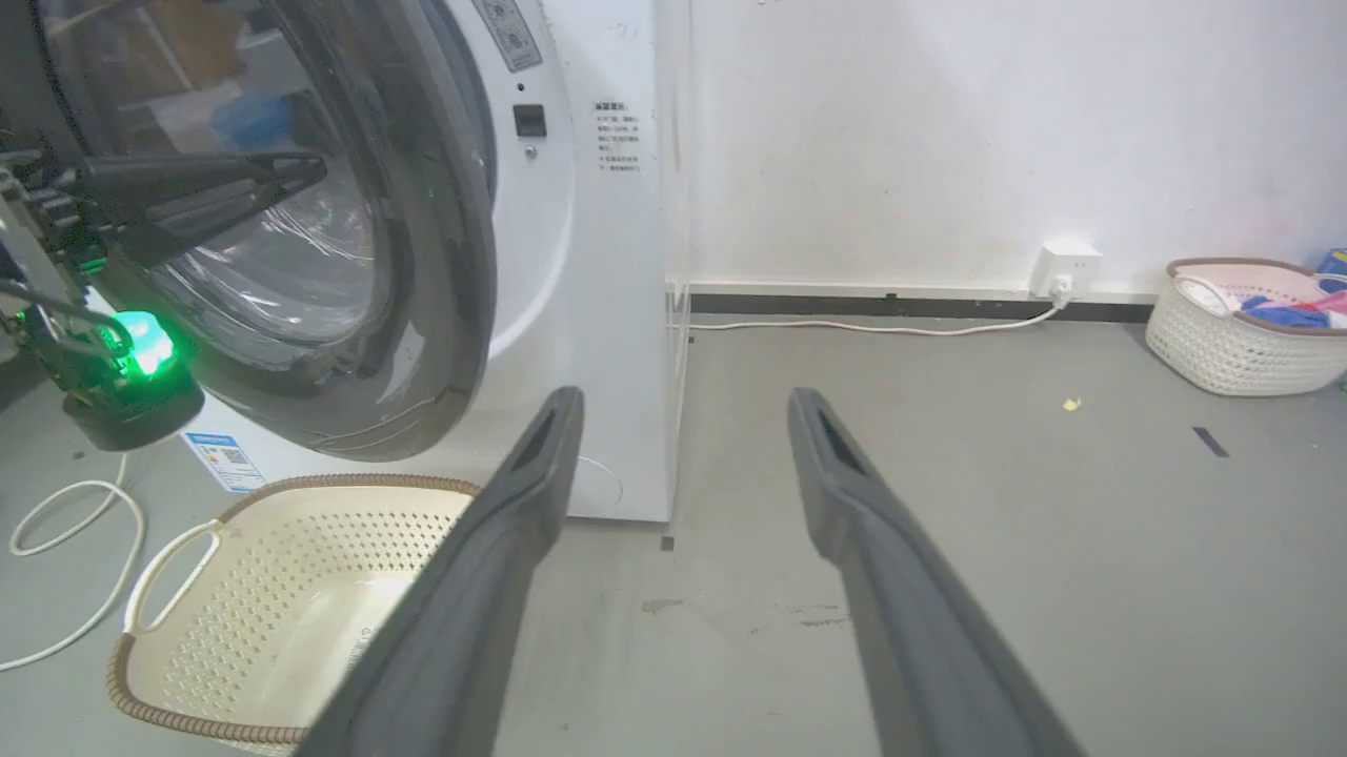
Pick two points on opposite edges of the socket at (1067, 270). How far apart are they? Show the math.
Actual size ≈ 10.9 cm
Endpoints: (1037, 260), (1093, 280)
Apparent size = √((1093 − 1037)² + (280 − 260)²) = 59 px
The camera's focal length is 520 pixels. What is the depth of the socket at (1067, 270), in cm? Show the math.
Depth = focal length × actual size / apparent size = 520 × 10.9 / 59 = 96.1 cm
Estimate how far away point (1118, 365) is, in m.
0.89
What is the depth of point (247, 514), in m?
0.52
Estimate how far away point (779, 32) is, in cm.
76.2
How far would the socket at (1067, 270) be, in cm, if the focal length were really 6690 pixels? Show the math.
Depth = focal length × actual size / apparent size = 6690 × 10.9 / 59 = 1235.9 cm
